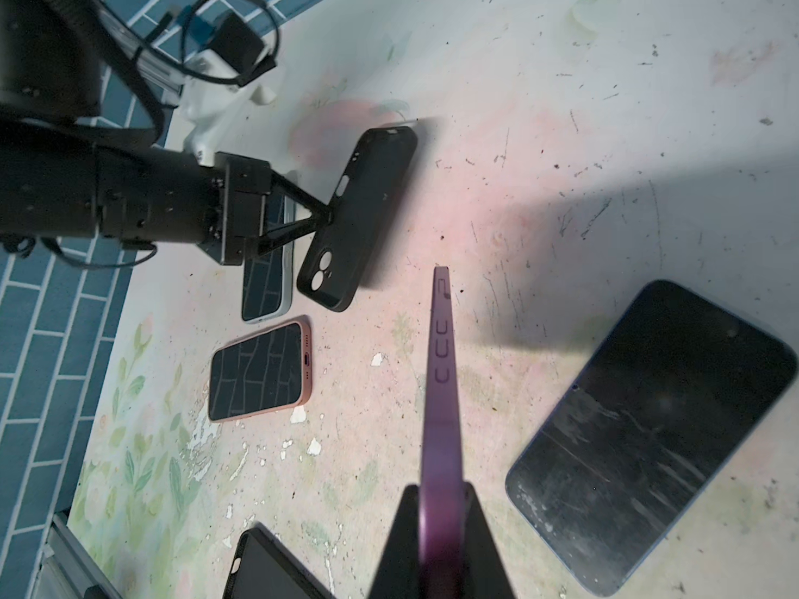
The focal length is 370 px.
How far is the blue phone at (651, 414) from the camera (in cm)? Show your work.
Actual size ~ 14.9 cm
Edges: (545, 542), (735, 314)
Size in pixels = sqrt((735 - 545)**2 + (542 - 314)**2) = 297 px
Distance from the camera = focal length * actual size / size in pixels = 370 * 14.9 / 297 = 18.6 cm
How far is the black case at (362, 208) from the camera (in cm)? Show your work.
Actual size ~ 15.8 cm
Edges: (319, 303), (401, 125)
Size in pixels = sqrt((401 - 319)**2 + (303 - 125)**2) = 196 px
Distance from the camera = focal length * actual size / size in pixels = 370 * 15.8 / 196 = 29.8 cm
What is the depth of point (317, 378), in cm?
33.2
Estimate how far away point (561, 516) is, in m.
0.20
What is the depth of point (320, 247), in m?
0.32
